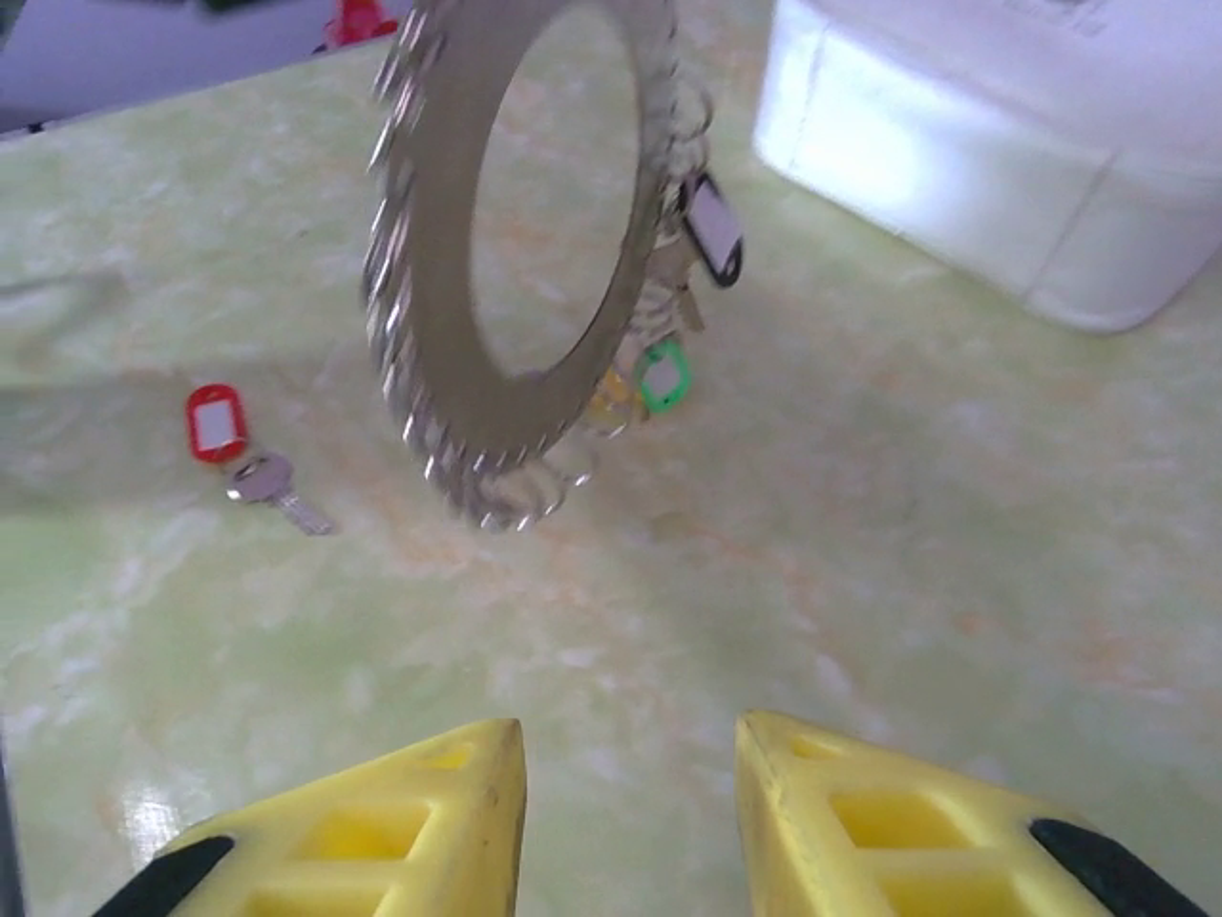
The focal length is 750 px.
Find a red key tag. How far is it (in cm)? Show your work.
Location: (214, 405)
Edge pixels: (187, 428), (244, 420)
Size in pixels = √((244 - 187)² + (428 - 420)²) = 58 px
True size ≈ 2.4 cm
Distance from the camera = focal length × true size / size in pixels = 750 × 2.4 / 58 = 31.0 cm
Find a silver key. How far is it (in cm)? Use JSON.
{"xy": [264, 478], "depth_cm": 31.5}
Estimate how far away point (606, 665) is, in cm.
27.1
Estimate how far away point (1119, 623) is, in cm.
28.4
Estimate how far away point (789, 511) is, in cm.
31.1
